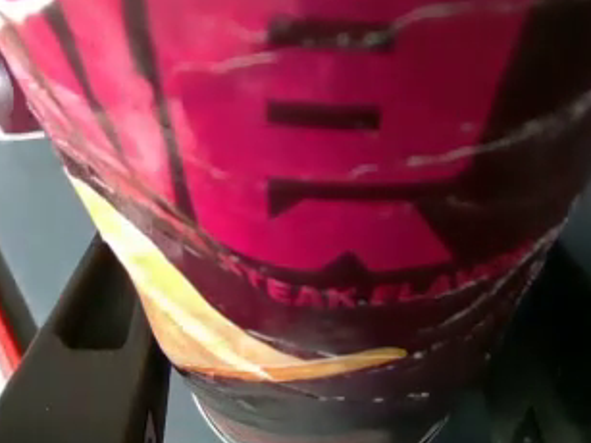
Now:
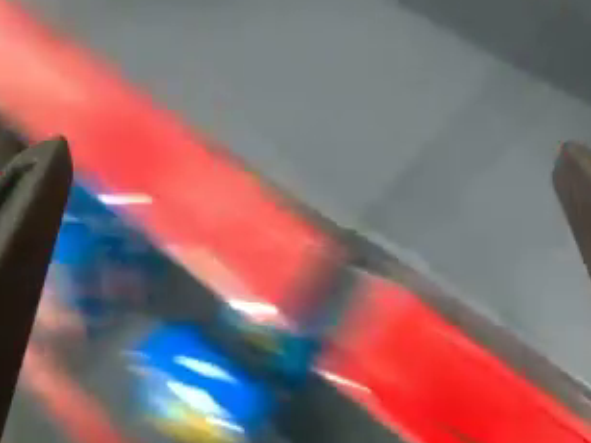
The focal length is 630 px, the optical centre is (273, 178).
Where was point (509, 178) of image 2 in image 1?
out of view
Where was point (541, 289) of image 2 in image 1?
out of view
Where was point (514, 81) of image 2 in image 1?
out of view
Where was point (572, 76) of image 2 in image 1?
out of view
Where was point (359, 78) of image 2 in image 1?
out of view
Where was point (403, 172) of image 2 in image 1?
out of view
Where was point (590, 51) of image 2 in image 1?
out of view
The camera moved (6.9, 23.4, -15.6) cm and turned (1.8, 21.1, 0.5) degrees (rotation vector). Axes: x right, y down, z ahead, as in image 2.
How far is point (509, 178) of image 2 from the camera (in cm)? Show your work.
In image 1: out of view, so can't triangulate
Estimated depth: about 23.9 cm
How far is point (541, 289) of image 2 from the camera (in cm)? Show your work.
In image 1: out of view, so can't triangulate
Estimated depth: about 20.6 cm
